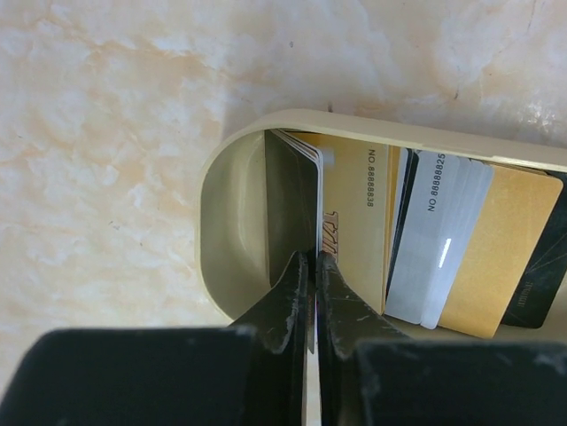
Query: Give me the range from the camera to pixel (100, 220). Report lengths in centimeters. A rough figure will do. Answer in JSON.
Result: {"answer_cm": 22}
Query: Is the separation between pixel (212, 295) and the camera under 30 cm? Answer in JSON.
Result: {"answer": true}
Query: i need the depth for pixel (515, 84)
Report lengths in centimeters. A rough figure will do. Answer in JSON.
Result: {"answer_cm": 16}
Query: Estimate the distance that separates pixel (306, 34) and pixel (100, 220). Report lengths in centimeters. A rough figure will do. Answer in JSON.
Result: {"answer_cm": 15}
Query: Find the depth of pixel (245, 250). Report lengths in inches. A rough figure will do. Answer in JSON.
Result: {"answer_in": 8}
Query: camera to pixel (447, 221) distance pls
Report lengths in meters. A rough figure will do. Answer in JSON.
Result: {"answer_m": 0.16}
